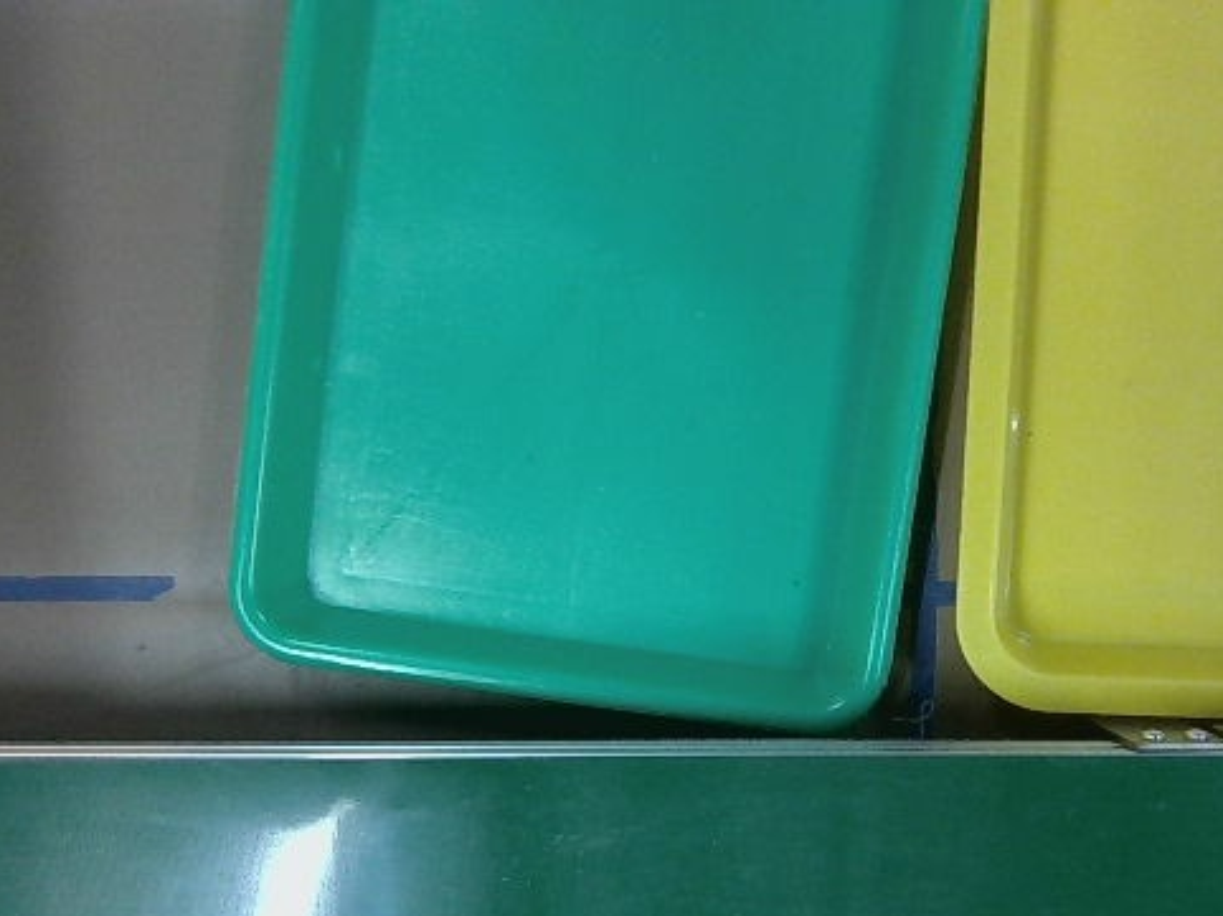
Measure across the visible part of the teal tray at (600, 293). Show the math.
Actual size ≈ 24.9 cm
Opposite edges: (262, 292), (930, 369)
Apparent size = √((930 − 262)² + (369 − 292)²) = 672 px
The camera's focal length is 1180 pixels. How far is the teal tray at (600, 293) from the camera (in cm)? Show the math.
Depth = focal length × actual size ÷ apparent size = 1180 × 24.9 ÷ 672 = 43.7 cm
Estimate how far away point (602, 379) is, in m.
0.46
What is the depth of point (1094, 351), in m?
0.45
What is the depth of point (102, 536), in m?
0.47
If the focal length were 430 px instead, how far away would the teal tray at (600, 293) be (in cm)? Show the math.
Depth = focal length × actual size ÷ apparent size = 430 × 24.9 ÷ 672 = 15.9 cm
